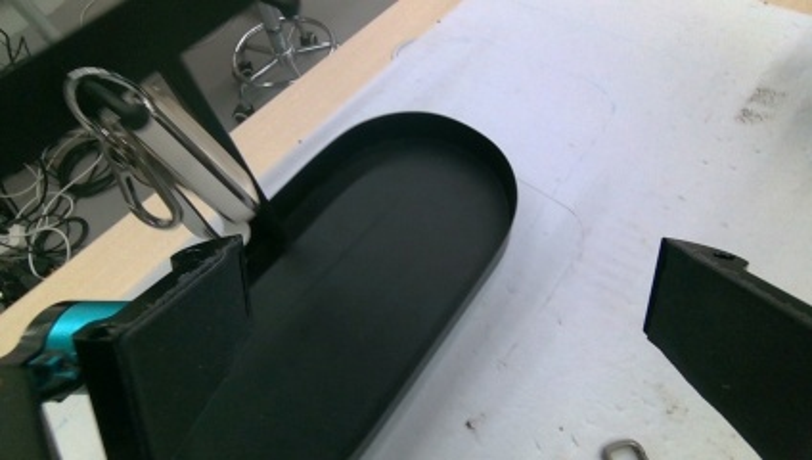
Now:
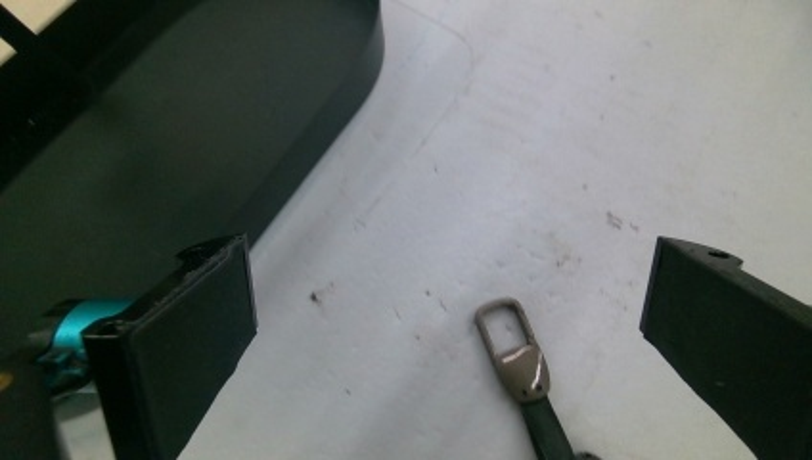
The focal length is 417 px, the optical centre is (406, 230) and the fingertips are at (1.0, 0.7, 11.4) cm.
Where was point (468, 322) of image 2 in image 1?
[596, 457]
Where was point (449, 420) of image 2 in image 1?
out of view
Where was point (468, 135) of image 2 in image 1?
[584, 294]
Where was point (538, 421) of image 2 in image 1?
out of view
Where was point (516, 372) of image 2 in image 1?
out of view
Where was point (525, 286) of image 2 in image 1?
[643, 429]
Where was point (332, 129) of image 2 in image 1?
[478, 283]
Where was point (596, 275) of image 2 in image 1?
[702, 424]
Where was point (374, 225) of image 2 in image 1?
[513, 366]
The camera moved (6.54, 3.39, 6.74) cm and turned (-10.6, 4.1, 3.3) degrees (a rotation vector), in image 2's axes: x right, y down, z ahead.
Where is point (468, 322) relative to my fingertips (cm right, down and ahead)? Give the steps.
Same point in image 1: (596, 457)
Lens distortion: small
With the camera's turn undone = (596, 457) rotated by (10.6, -4.1, -3.3) degrees = (558, 351)
Shift in x = 558 − 468 = 90 px
Pixels from centre = 558 − 406 = 152 px
Depth = (focal length × move right − pixels from centre × move ahead) ÷ shift = (417 × 6.54 − 152 × 6.74) ÷ 90 = (2727.18 − 1024.48) ÷ 90 = 1702.7 ÷ 90 = 18.9 cm
Right of the camera = (x − centre x) × depth ÷ focal length = (468 − 406) × 18.9 ÷ 417 = 2.8 cm
Down from the camera = (y − centre y) × depth ÷ focal length = (322 − 230) × 18.9 ÷ 417 = 4.2 cm
From the fingertips = (right, down, depth) − fingertips = (2.8, 4.2, 18.9) − (1.0, 0.7, 11.4) = (1.8, 3.5, 7.5) cm
Is that point where the fingertips would close? no
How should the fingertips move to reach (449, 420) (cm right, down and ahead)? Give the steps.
Same point in image 1: out of view, so can't triangulate
Depth by eye ≈ 17.1 cm
Right of the camera = (x − centre x) × depth ÷ focal length = (449 − 406) × 17.1 ÷ 417 = 1.8 cm
Down from the camera = (y − centre y) × depth ÷ focal length = (420 − 230) × 17.1 ÷ 417 = 7.8 cm
From the fingertips = (right, down, depth) − fingertips = (1.8, 7.8, 17.1) − (1.0, 0.7, 11.4) = (0.8, 7.1, 5.7) cm
Is that point where the fingertips would close? no
